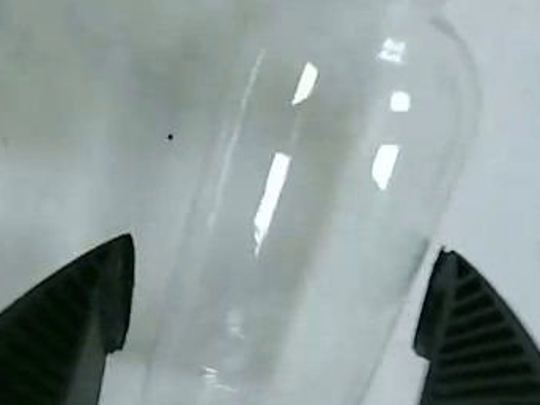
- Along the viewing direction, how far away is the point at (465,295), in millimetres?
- about 121 millimetres
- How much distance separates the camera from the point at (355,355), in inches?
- about 7 inches
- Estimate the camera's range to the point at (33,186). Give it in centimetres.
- about 15 centimetres
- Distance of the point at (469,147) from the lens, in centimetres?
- about 16 centimetres
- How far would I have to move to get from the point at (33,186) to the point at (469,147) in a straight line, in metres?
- about 0.09 metres
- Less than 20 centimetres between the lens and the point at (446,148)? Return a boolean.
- true
